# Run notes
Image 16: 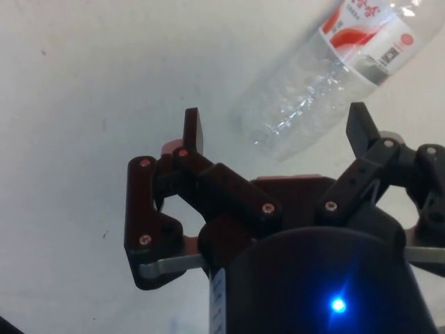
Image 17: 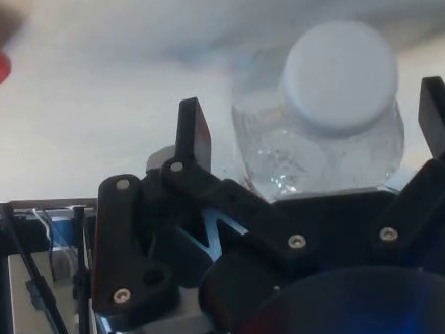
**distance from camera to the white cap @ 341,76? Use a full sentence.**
The camera is separated from the white cap @ 341,76 by 18.5 centimetres.

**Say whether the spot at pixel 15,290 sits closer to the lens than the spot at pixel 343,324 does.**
No.

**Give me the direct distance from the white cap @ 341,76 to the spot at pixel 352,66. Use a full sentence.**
A string stretched from the white cap @ 341,76 to the spot at pixel 352,66 would measure 0.4 centimetres.

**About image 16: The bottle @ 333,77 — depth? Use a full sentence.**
The bottle @ 333,77 sits 33.4 centimetres from the camera.

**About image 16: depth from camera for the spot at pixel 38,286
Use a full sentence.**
The spot at pixel 38,286 sits 59.0 centimetres from the camera.

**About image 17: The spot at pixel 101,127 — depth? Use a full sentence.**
The depth of the spot at pixel 101,127 is 36.2 centimetres.

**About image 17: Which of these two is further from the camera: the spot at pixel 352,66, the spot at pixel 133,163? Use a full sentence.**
Depth comparison of the spot at pixel 352,66 and the spot at pixel 133,163: the farther is the spot at pixel 133,163.

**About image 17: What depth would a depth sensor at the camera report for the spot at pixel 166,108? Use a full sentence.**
The distance between the lens and the spot at pixel 166,108 is 32.9 centimetres.

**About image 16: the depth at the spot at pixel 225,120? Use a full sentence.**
From the lens, the spot at pixel 225,120 is about 42.6 centimetres away.

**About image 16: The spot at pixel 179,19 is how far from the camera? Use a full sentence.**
The distance from the camera to the spot at pixel 179,19 comes out to 35.2 centimetres.

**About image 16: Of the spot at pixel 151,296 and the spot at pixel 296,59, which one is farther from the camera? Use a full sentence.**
Comparing how far the spot at pixel 296,59 and the spot at pixel 151,296 are from the camera, the farther is the spot at pixel 151,296.

